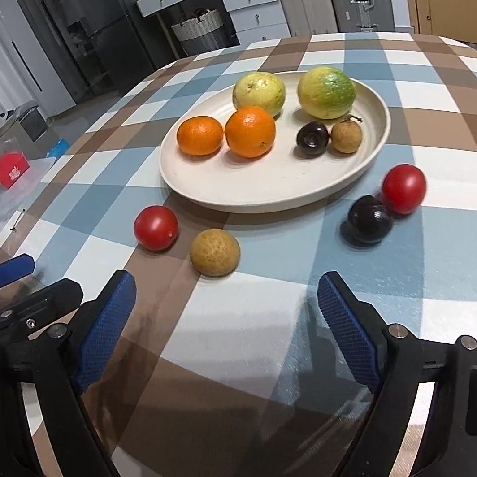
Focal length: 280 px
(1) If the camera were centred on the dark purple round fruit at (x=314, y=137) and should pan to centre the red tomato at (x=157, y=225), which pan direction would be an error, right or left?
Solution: right
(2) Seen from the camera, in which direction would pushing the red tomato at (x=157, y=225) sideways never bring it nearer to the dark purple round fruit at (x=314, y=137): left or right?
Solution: left
